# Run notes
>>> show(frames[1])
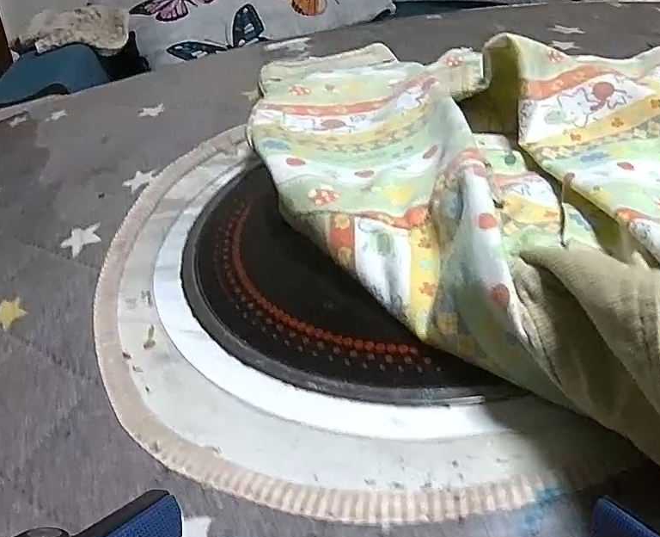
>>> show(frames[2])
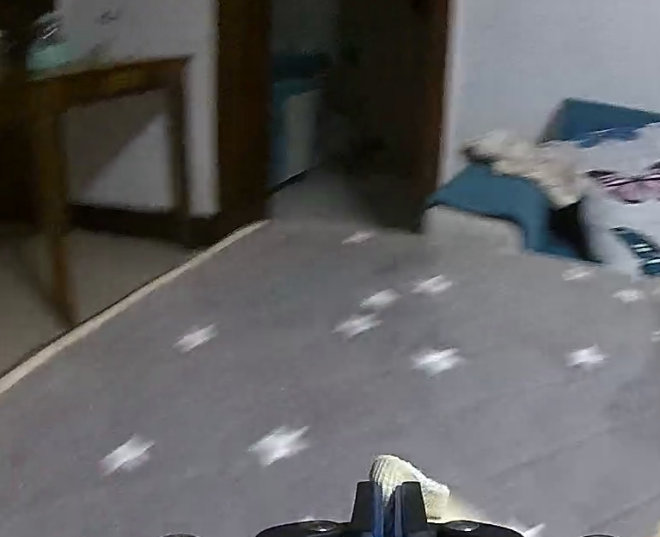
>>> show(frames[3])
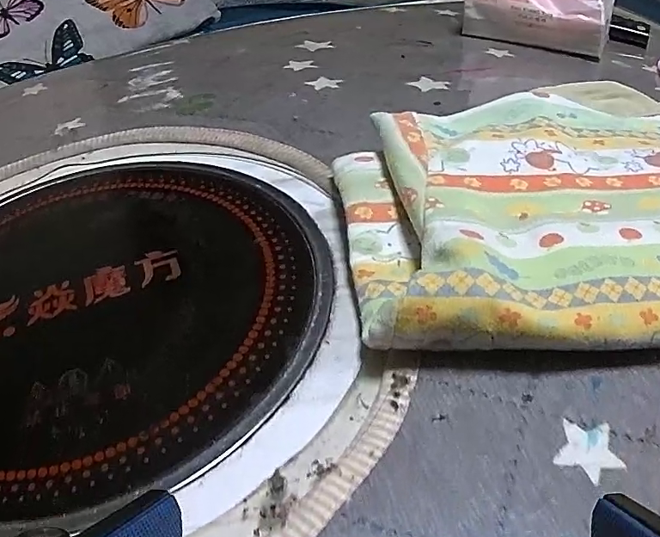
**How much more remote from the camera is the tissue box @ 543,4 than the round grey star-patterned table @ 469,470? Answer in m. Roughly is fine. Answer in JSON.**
{"estimate_m": 0.29}

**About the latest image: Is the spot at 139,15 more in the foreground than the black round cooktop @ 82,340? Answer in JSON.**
{"estimate": false}

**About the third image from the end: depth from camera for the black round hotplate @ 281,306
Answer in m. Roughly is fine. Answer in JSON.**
{"estimate_m": 0.26}

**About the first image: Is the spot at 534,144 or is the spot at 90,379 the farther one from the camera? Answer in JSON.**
{"estimate": "spot at 534,144"}

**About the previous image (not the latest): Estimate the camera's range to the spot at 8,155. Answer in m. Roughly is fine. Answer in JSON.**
{"estimate_m": 3.00}

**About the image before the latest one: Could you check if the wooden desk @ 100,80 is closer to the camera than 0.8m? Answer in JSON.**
{"estimate": false}

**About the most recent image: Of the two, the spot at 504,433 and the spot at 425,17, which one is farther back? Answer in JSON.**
{"estimate": "spot at 425,17"}

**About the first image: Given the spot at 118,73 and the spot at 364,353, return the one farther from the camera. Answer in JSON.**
{"estimate": "spot at 118,73"}

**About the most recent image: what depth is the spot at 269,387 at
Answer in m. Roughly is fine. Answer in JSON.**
{"estimate_m": 0.22}

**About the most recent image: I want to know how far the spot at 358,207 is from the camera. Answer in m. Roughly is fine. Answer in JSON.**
{"estimate_m": 0.28}

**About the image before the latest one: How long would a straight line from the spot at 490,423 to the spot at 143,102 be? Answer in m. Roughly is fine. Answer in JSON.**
{"estimate_m": 2.33}

